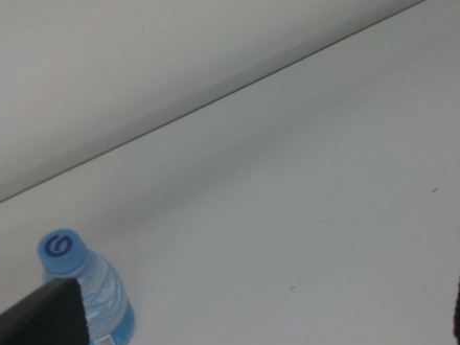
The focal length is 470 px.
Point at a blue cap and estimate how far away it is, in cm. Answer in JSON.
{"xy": [61, 249], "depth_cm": 35.5}
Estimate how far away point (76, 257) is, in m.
0.361
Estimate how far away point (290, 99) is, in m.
0.682
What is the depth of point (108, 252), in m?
0.533
